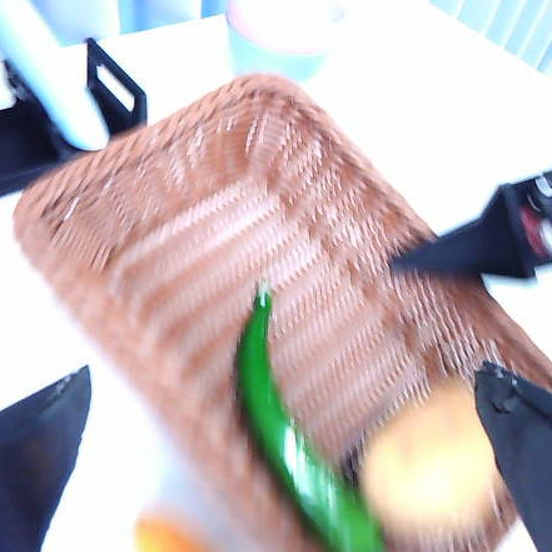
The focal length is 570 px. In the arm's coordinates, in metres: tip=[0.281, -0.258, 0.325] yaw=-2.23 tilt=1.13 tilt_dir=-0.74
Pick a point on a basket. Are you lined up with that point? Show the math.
Basket: at (155, 233)
Where the gripper would land, going straight down: below the picture
Offset right in the picture ≈ -0.067 m
Offset up in the picture ≈ 0.233 m
Picture right, in the arm's axes = (cos(yaw), sin(yaw)) = (cos(-2.23), sin(-2.23)) = (-0.612, -0.790)
Picture up, in the arm's axes = (-sin(yaw), cos(yaw)) = (0.790, -0.612)
Move = offset right * picture right + offset up * picture up = -0.067 * (-0.612, -0.790) + 0.233 * (0.790, -0.612) = (0.225, -0.090) m
New position = tip + move = (0.281, -0.258) + (0.225, -0.090) = (0.506, -0.348) m
Length of the move = sqrt(0.225^2 + (-0.090)^2) = 0.242 m
Lined up (within 0.02 m)? 0.242 >= 0.02, so no
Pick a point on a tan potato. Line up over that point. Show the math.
Tan potato: at (428, 471)
Where the gripper would land, going straight down: below the picture
Offset right in the picture ≈ 0.015 m
Offset up in the picture ≈ -0.035 m, ignoring height (the point only appears above the landing spot because of the viewpoint)
Picture right, in the arm's axes = (cos(yaw), sin(yaw)) = (cos(-2.23), sin(-2.23)) = (-0.612, -0.790)
Picture up, in the arm's axes = (-sin(yaw), cos(yaw)) = (0.790, -0.612)
Move = offset right * picture right + offset up * picture up = 0.015 * (-0.612, -0.790) + (-0.035) * (0.790, -0.612) = (-0.037, 0.010) m
New position = tip + move = (0.281, -0.258) + (-0.037, 0.010) = (0.244, -0.248) m
Length of the move = sqrt((-0.037)^2 + 0.010^2) = 0.038 m
Already lined up (within 0.02 m)? 0.038 >= 0.02, so no
